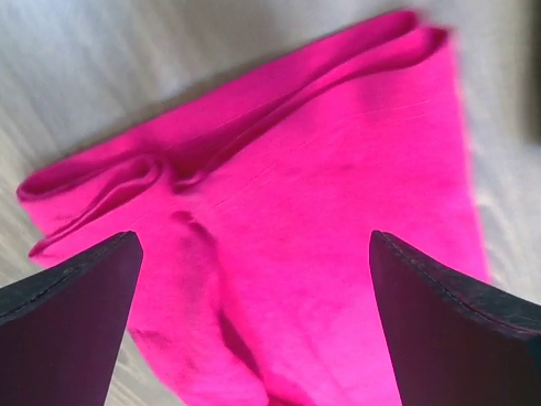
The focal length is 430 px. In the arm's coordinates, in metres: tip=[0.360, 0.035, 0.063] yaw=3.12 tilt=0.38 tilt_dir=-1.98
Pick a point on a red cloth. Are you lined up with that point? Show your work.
Red cloth: pixel (253, 192)
Spot straight below the gripper: (241, 179)
Error right in the image ≈ 0.005 m
Error up in the image ≈ -0.007 m
Image right, in the arm's axes = (cos(yaw), sin(yaw)) = (cos(3.12), sin(3.12)) = (-1.000, 0.022)
Image up, in the arm's axes = (-sin(yaw), cos(yaw)) = (-0.022, -1.000)
Move = error right × image right + error up × image up = 0.005 × (-1.000, 0.022) + (-0.007) × (-0.022, -1.000) = (-0.005, 0.007) m
Target = tip + move = (0.360, 0.035) + (-0.005, 0.007) = (0.355, 0.042) m
Length of the move = √((-0.005)² + 0.007²) = 0.009 m
Lined up (within 0.02 m)? 0.009 < 0.02, so yes
